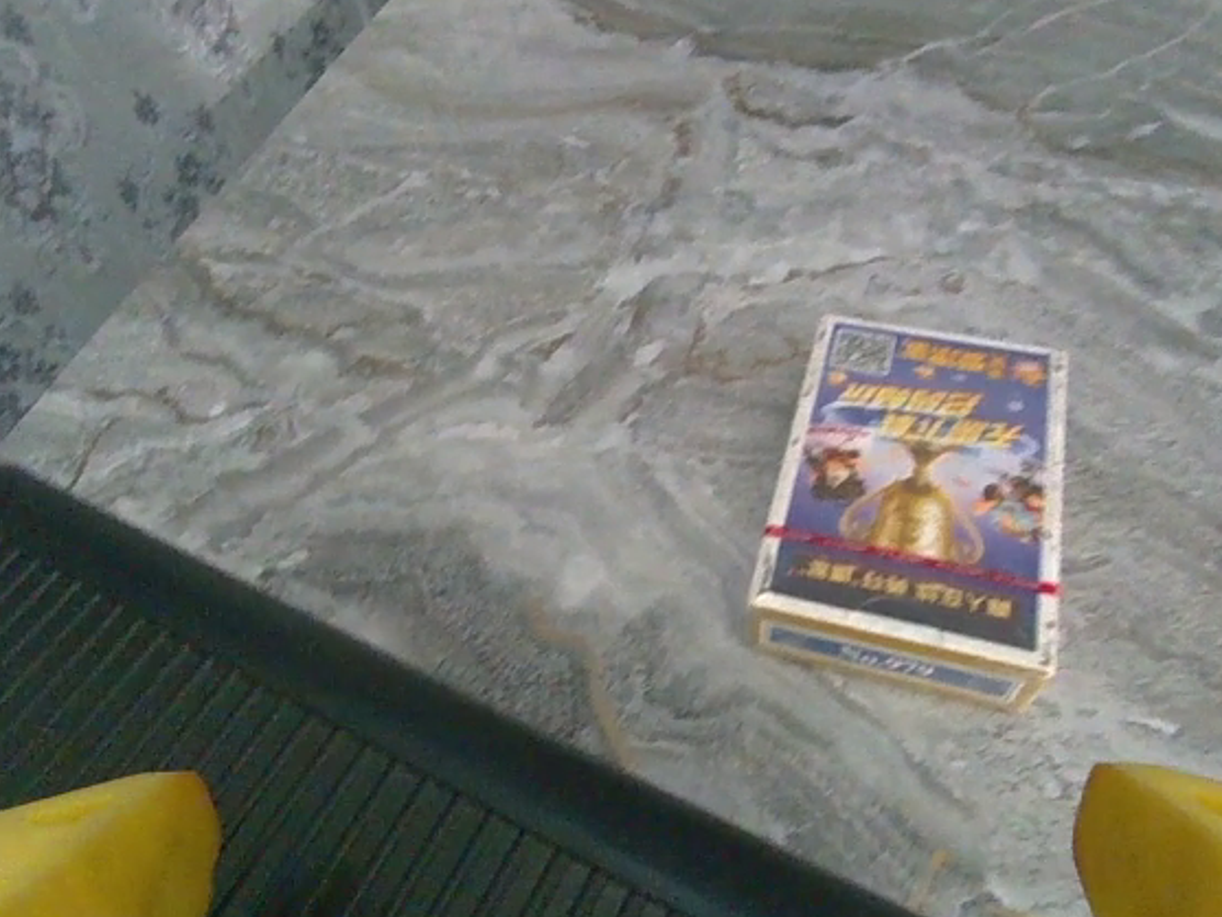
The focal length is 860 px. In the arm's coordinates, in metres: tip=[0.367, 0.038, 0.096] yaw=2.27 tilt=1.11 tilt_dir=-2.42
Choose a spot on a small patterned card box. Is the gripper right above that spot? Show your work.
Small patterned card box: at (913, 505)
Where the gripper would land: (648, 864)
Error right in the picture ≈ 0.057 m
Error up in the picture ≈ 0.083 m
Picture right, in the arm's axes = (cos(yaw), sin(yaw)) = (cos(2.27), sin(2.27)) = (-0.644, 0.765)
Picture up, in the arm's axes = (-sin(yaw), cos(yaw)) = (-0.765, -0.644)
Move = error right × picture right + error up × picture up = 0.057 × (-0.644, 0.765) + 0.083 × (-0.765, -0.644) = (-0.100, -0.010) m
Goal = tip + move = (0.367, 0.038) + (-0.100, -0.010) = (0.267, 0.028) m
Length of the move = √((-0.100)² + (-0.010)²) = 0.100 m
Lined up (within 0.02 m)? 0.100 ≥ 0.02, so no
